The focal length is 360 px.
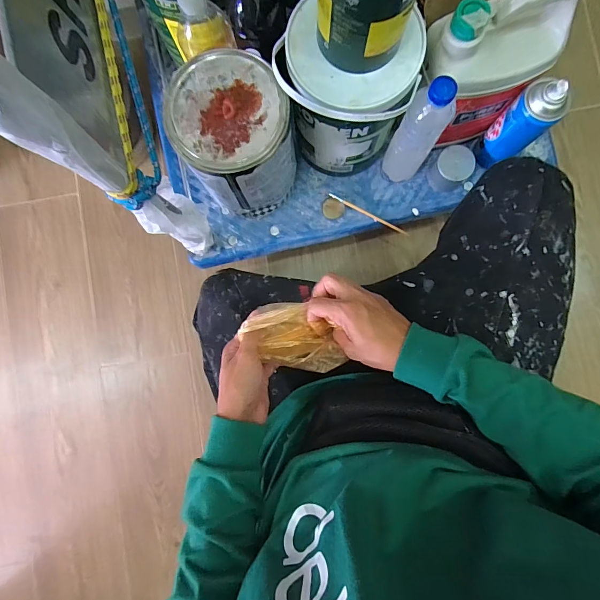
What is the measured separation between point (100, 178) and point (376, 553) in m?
0.370

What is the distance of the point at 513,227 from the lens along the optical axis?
421 millimetres

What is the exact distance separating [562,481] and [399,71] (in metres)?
0.471

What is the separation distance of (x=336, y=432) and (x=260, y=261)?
1.548 feet

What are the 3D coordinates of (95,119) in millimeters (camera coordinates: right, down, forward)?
(-185, -163, 322)

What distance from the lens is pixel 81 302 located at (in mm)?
796

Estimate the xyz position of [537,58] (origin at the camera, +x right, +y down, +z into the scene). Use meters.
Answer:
(0.309, -0.315, 0.463)

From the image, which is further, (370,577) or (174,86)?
(174,86)

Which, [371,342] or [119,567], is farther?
[119,567]

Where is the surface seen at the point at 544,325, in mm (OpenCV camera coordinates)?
(280, 29, 409)

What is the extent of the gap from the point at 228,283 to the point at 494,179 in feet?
1.461

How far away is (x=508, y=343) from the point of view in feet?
1.351

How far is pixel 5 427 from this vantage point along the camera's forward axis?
778mm

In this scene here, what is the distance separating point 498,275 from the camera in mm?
422

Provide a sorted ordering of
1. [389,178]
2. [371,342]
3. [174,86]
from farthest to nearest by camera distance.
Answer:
[389,178], [174,86], [371,342]

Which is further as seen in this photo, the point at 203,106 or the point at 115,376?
the point at 115,376

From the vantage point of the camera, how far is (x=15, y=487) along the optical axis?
0.772 meters

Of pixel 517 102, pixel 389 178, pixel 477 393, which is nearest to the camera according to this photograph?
pixel 477 393

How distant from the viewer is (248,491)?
1.206 ft

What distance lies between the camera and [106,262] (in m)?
0.802

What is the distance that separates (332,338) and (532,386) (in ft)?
0.693

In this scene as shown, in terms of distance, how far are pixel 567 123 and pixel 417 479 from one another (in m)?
0.851

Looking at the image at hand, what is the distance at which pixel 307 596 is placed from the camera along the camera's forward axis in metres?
0.262
